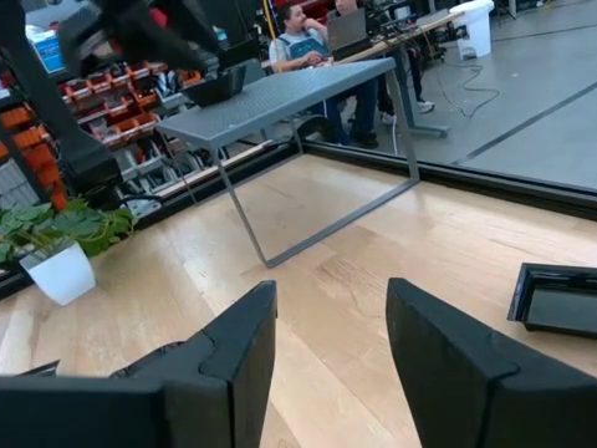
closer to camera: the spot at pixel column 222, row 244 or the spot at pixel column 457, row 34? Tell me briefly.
The spot at pixel column 222, row 244, I think.

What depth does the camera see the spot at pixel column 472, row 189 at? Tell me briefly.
The spot at pixel column 472, row 189 sits about 44.5 centimetres away.

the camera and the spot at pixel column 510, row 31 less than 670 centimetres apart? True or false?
true

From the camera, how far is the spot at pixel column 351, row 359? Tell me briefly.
About 29.4 centimetres.

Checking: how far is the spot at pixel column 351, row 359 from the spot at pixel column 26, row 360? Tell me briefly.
36.6 centimetres

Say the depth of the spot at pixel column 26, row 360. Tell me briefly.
42.9 centimetres from the camera.

